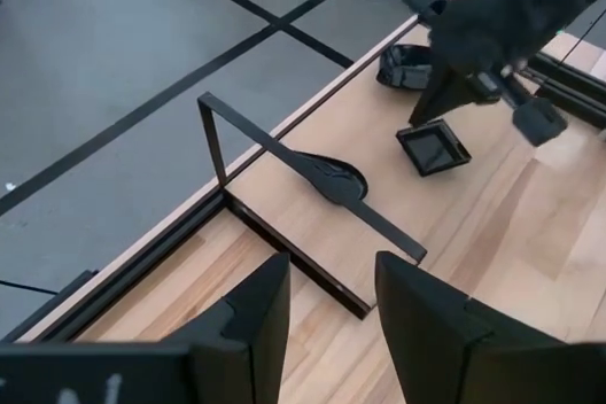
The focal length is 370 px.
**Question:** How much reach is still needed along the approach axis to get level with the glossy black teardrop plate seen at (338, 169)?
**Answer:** 0.296m.

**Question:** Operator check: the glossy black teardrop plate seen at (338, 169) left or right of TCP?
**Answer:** Right.

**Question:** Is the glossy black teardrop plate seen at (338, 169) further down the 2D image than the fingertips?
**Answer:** No.

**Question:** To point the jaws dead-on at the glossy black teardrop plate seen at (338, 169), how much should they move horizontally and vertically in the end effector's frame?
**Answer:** Right: 0.028m, then down: 0.044m.

